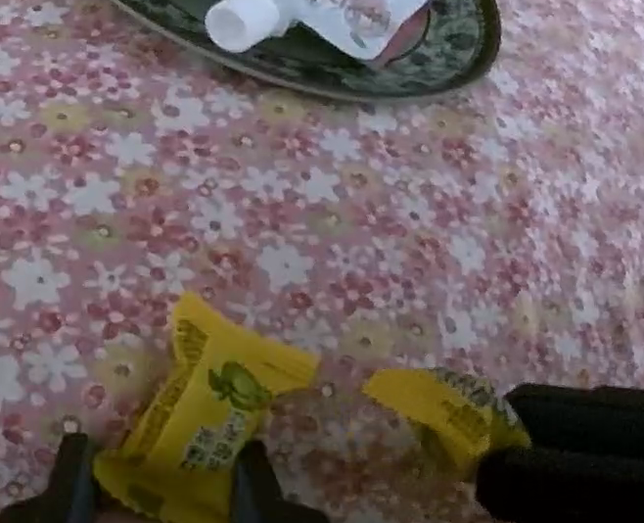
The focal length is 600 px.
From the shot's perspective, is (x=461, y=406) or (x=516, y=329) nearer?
(x=461, y=406)

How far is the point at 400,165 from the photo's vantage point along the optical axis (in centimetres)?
18.3

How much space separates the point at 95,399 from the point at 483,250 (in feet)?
0.40

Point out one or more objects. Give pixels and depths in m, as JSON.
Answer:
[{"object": "plate", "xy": [467, 43], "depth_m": 0.220}, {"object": "small yellow crinkled snack packet", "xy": [203, 417], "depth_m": 0.111}]

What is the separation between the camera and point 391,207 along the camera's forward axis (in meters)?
0.17

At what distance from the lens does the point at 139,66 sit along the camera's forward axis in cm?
16.1

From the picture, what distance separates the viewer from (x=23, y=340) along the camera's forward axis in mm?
117

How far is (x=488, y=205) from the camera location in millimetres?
191

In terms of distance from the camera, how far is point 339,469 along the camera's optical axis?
5.25 inches

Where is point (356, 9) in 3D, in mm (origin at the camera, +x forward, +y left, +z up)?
(176, -14, 78)

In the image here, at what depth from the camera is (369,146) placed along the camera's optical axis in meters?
0.18

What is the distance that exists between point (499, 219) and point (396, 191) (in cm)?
3.9

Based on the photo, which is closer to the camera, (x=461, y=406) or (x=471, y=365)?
(x=461, y=406)

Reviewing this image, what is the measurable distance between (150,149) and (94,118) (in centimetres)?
1.8

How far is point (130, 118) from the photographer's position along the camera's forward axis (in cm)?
15.2

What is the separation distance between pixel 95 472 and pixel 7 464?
0.02m

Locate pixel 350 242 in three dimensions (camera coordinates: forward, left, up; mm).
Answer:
(162, -8, 5)

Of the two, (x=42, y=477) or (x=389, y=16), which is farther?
(x=389, y=16)
